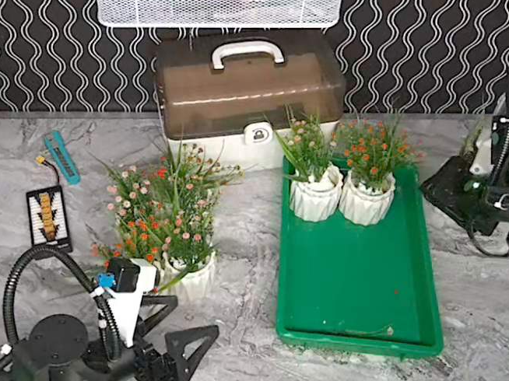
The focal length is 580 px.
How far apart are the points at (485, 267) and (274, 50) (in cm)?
53.0
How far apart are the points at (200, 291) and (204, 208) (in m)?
0.14
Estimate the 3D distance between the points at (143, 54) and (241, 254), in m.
0.45
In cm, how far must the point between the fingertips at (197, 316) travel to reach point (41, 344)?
21.9
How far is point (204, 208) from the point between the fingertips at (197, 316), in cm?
22.1
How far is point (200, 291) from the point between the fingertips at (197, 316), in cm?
22.6
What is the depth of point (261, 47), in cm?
103.7
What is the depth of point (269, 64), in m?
1.02
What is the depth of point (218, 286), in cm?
97.6
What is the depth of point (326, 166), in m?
1.03
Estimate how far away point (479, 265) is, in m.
1.01
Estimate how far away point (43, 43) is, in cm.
114.3
